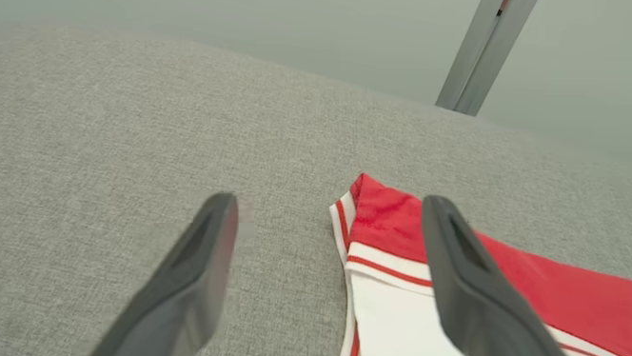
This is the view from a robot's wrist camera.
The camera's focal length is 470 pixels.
Compare the depth of the spot at column 175, row 188 and the spot at column 138, row 333; which is closer to the camera?
=> spot at column 138, row 333
Distance, the spot at column 175, row 188 to the spot at column 347, row 185 in inches?
=> 4
The spot at column 78, row 54 from the spot at column 462, row 159, distance in inches?
=> 13
Quick one: depth of the spot at column 288, row 306 in inches?
=> 9
Could you figure out which of the spot at column 372, row 343 and the spot at column 462, row 159 is farther away?
=> spot at column 462, row 159
what is distance of the spot at column 78, row 54 to the camera
Measure in inches.
=> 15
Along the viewing direction, how far away is the spot at column 347, row 185 in inches?
=> 12
